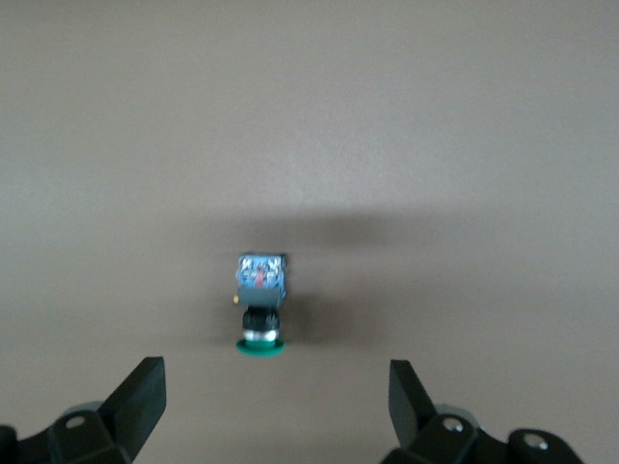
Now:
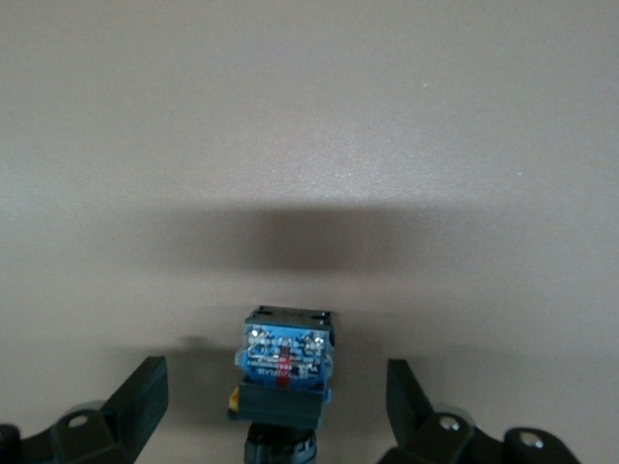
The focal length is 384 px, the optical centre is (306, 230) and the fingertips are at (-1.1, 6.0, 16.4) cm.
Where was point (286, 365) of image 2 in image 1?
[260, 276]
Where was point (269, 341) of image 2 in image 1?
[252, 265]
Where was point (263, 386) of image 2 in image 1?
[250, 287]
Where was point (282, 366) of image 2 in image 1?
[258, 277]
